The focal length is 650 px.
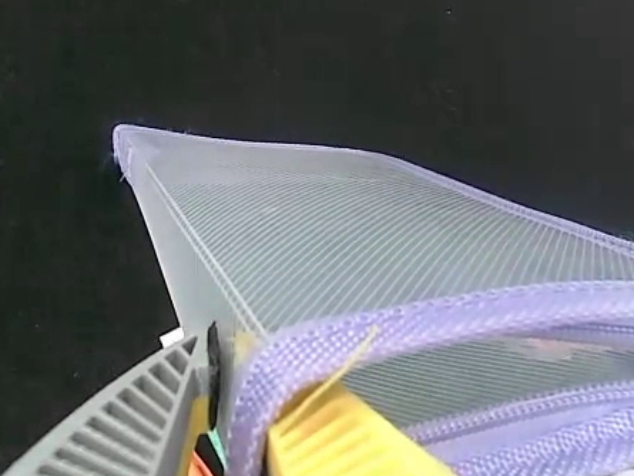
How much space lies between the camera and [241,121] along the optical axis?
0.964ft

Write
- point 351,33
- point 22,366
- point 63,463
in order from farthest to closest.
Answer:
1. point 351,33
2. point 22,366
3. point 63,463

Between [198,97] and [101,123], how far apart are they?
0.145ft

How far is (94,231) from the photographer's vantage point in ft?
0.869

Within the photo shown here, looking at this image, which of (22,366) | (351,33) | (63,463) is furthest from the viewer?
(351,33)

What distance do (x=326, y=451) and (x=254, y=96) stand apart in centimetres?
22.8

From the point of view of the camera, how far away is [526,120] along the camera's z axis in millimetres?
348

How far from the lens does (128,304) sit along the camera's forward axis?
0.266 meters

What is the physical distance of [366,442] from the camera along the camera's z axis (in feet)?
0.306

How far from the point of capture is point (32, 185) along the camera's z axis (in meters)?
0.259

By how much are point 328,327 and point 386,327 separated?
0.41 inches

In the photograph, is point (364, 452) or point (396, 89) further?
point (396, 89)

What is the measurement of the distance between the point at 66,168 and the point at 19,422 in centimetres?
10.2

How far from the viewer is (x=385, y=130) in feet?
1.044

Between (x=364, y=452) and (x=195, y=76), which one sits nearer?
(x=364, y=452)

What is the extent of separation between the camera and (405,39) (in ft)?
1.082

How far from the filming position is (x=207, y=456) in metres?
0.270

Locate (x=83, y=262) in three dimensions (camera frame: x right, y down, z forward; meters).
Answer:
(-0.096, 0.010, 0.262)

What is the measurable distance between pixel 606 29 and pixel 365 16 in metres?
0.148

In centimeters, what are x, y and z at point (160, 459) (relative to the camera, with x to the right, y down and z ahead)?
(-2.2, 3.1, 9.0)

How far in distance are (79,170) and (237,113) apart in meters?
0.074

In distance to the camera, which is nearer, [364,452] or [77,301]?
[364,452]

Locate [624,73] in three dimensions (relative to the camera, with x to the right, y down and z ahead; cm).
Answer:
(17.2, -9.2, 37.3)
